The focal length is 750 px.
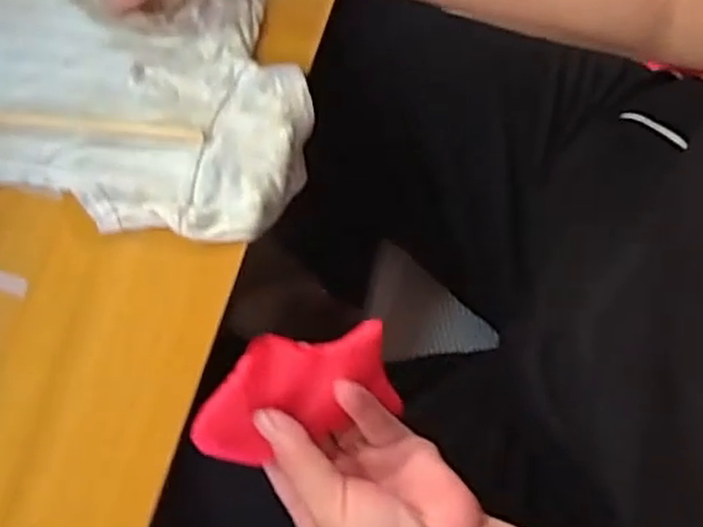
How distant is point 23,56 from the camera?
0.457 meters

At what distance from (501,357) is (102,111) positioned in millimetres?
307

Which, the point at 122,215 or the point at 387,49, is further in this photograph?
the point at 387,49

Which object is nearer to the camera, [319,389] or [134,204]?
[319,389]

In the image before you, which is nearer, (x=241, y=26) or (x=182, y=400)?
(x=182, y=400)

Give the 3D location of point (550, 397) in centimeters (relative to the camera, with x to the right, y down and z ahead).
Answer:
(11.0, 7.4, 42.5)

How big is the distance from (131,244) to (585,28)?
27.0 cm

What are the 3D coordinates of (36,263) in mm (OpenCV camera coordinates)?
(-183, 0, 425)

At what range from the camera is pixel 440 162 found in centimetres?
50.9

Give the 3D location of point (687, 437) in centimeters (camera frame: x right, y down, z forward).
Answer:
(12.4, 6.4, 28.7)

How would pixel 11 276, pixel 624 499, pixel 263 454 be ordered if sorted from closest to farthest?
1. pixel 624 499
2. pixel 263 454
3. pixel 11 276

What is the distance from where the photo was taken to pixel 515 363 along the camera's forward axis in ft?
1.624

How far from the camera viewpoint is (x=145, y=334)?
415mm

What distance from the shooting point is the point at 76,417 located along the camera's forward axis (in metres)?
0.398

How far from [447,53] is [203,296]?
0.707 ft

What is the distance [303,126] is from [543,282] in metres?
0.180

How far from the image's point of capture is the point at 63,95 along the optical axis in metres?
0.450

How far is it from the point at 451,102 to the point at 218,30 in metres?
0.156

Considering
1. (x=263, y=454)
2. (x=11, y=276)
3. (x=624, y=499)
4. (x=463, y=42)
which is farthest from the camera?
(x=463, y=42)

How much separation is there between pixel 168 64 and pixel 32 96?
0.086 m

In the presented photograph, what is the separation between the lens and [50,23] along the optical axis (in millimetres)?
463

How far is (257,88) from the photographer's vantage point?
17.72 inches

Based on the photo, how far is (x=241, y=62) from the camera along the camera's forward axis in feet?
1.477
